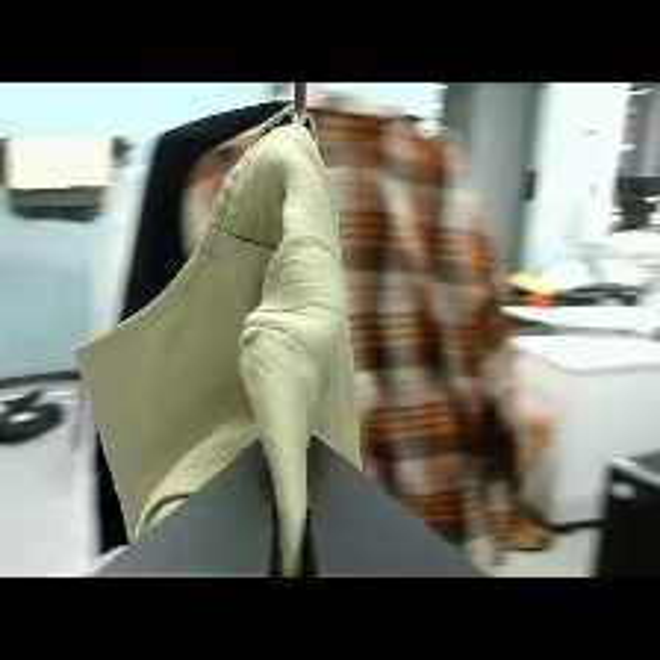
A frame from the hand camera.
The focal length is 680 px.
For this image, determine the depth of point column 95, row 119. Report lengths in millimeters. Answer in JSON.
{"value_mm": 2281}
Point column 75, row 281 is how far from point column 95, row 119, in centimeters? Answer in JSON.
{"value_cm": 54.9}
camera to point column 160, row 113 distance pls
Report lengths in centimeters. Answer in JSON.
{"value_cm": 230.7}
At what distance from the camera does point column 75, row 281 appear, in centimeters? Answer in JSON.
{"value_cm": 234.1}
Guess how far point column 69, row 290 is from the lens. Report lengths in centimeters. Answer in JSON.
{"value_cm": 234.3}
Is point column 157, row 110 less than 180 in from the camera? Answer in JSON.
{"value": true}
